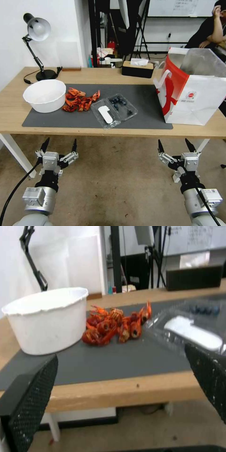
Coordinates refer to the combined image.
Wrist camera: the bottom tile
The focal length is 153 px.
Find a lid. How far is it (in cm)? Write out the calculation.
Pixel: (192, 331)
Edges: (169, 320), (222, 344)
Apparent span = √((222 - 169)² + (344 - 320)²) = 58 px
True span ≈ 11.8 cm
Depth = focal length · true span / apparent span = 153 · 11.8 / 58 = 31.1 cm
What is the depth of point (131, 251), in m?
2.689
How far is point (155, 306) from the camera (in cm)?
57.3
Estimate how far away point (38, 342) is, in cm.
35.6
